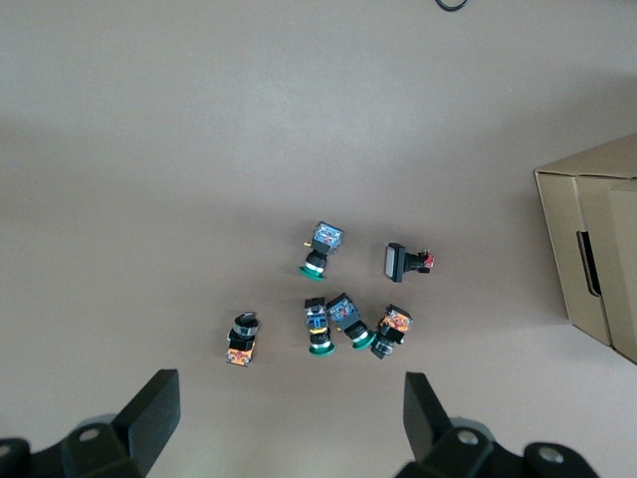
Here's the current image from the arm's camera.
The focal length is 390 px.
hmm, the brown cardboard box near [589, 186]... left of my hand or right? right
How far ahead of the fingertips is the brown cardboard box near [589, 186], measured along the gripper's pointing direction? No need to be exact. 27 centimetres
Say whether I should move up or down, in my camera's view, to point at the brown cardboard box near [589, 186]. up
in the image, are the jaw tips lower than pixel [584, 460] no
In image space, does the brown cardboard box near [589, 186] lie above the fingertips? yes
